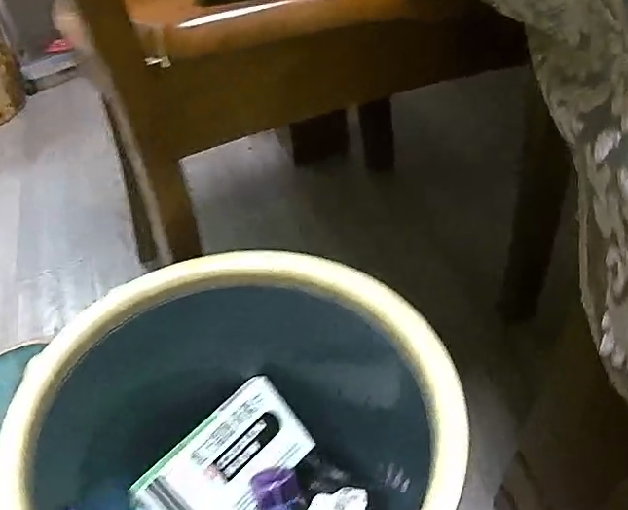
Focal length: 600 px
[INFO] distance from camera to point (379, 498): 442 millimetres
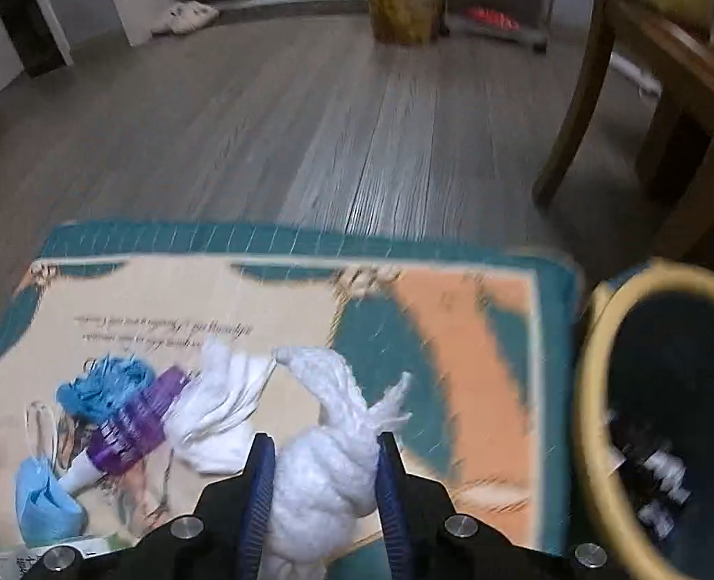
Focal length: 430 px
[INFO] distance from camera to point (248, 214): 712 millimetres
